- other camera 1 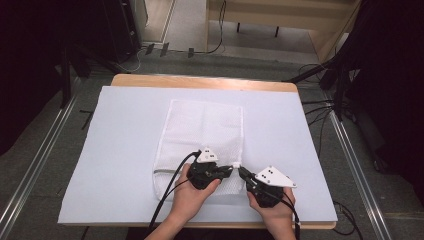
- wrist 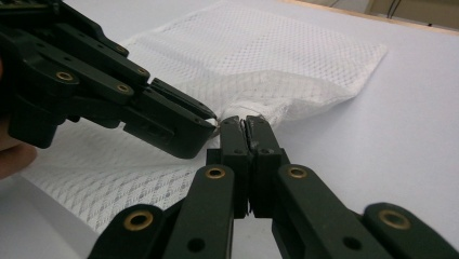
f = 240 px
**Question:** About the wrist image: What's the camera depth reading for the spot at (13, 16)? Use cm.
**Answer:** 11.0 cm

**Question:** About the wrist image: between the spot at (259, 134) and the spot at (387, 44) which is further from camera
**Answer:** the spot at (387, 44)

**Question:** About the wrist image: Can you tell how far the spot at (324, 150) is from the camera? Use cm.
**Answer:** 19.5 cm

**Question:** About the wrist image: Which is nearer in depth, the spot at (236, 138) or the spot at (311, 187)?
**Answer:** the spot at (311, 187)

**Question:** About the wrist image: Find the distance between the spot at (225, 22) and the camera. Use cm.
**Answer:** 38.3 cm

